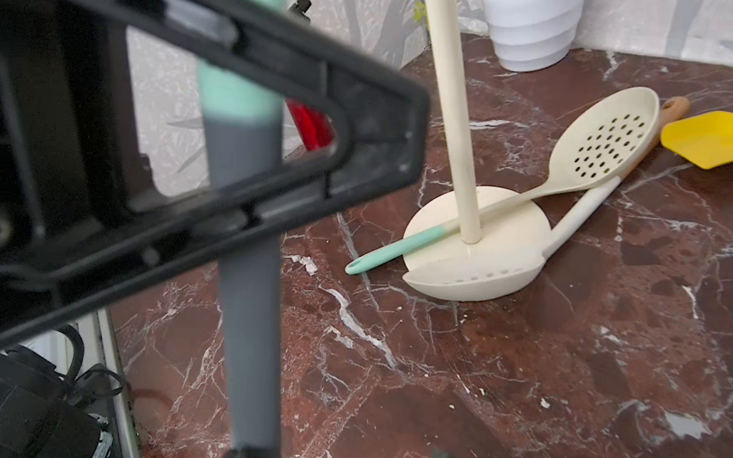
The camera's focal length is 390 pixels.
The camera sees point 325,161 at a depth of 6 centimeters.
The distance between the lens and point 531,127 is 50 centimeters.
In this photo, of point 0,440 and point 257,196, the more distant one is point 0,440.
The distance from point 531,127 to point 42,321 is 52 centimeters.
